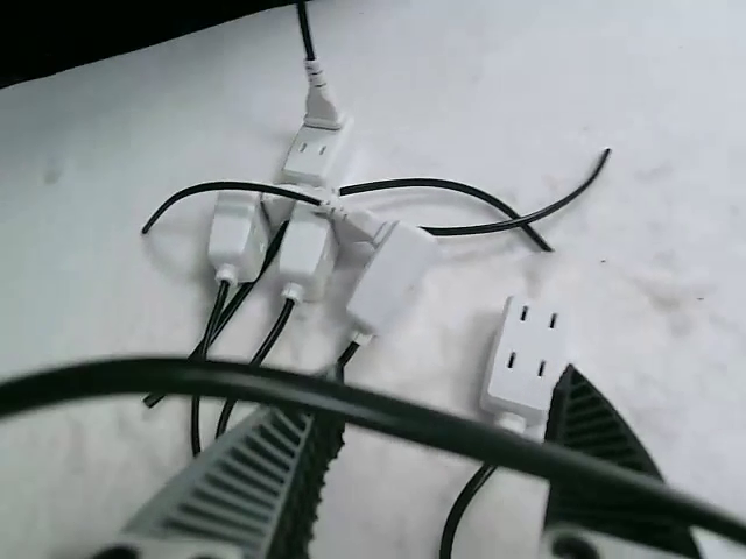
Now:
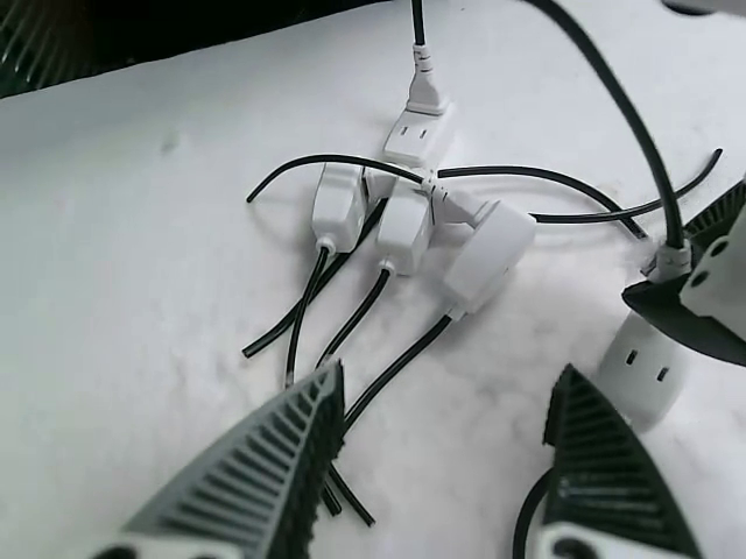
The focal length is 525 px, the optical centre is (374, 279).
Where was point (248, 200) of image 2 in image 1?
[143, 232]
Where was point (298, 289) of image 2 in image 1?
[201, 325]
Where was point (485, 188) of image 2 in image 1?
[389, 201]
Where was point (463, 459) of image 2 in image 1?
[380, 490]
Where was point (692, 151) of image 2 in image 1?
[584, 153]
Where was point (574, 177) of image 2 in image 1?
[473, 186]
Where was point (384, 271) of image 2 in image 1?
[288, 301]
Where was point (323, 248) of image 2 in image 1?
[223, 282]
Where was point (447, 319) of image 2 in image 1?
[354, 345]
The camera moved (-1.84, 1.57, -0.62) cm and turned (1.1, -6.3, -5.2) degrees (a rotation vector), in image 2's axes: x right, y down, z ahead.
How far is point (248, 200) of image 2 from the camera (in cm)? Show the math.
In image 1: (143, 232)
Lens distortion: small
With the camera's turn undone = (143, 232) rotated by (-1.1, 6.3, 5.2) degrees = (214, 227)
Shift in x = 214 - 248 = -34 px
Pixels from centre = 214 - 374 = -160 px
Depth = (focal length * move right - pixels from centre * move ahead) / shift = (525 * (-1.84) - (-160) * (-0.62)) / (-34) = (-966 - 99.2) / (-34) = -1065.2 / (-34) = 31.3 cm
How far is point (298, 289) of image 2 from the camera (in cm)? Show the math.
In image 1: (201, 325)
Lens distortion: small
With the camera's turn undone = (201, 325) rotated by (-1.1, 6.3, 5.2) degrees = (259, 321)
Shift in x = 259 - 298 = -39 px
Pixels from centre = 259 - 374 = -115 px
Depth = (focal length * move right - pixels from centre * move ahead) / shift = (525 * (-1.84) - (-115) * (-0.62)) / (-39) = (-966 - 71.3) / (-39) = -1037.3 / (-39) = 26.6 cm
